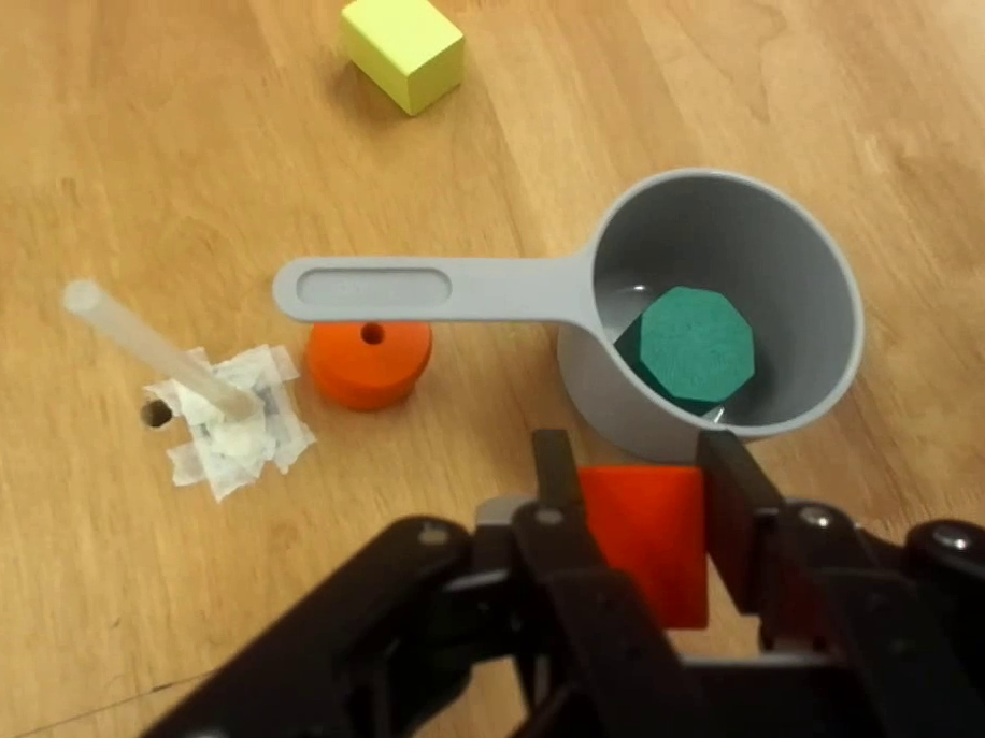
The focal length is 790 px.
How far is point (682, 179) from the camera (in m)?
0.239
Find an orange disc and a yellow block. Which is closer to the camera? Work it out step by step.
Orange disc: pixel (363, 356), depth ≈ 24.2 cm
Yellow block: pixel (402, 39), depth ≈ 27.3 cm
Comparison: 24.2 < 27.3
Closer to the camera: orange disc
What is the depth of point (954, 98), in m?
0.355
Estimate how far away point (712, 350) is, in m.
0.242
